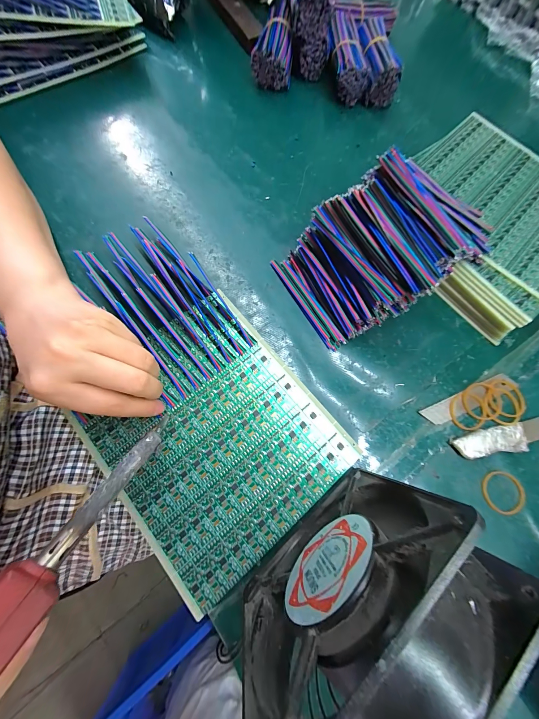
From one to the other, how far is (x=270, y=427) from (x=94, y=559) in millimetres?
261

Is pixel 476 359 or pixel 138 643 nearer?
pixel 476 359

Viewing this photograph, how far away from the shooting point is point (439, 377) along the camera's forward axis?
241 mm

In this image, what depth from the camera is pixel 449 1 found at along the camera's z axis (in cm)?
42.1

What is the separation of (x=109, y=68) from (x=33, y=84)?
9.0cm

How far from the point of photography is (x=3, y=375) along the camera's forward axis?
21.1 centimetres

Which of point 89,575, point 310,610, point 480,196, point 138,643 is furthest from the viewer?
point 138,643

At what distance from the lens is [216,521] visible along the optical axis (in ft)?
0.642

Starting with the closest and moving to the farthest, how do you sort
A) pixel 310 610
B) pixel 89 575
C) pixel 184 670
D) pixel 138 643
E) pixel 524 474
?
pixel 310 610
pixel 524 474
pixel 89 575
pixel 184 670
pixel 138 643

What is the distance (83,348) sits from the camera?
15.8 cm

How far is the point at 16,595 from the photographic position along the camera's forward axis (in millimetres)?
118

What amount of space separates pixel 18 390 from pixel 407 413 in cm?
35.9

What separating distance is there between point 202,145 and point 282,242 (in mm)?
159

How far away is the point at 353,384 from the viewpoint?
234 mm

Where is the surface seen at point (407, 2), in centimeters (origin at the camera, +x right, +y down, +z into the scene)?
(33.9, -88.0, 64.6)

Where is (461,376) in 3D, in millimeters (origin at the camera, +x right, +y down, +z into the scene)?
(178, 16, 243)

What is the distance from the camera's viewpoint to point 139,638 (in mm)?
740

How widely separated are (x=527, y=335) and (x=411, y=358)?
0.410ft

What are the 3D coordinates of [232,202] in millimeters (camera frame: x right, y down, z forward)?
(-41, -172, 287)

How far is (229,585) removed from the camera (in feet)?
0.602

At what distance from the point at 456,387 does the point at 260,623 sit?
23.4 centimetres

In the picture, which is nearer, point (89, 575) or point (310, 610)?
point (310, 610)

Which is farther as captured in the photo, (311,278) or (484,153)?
(484,153)
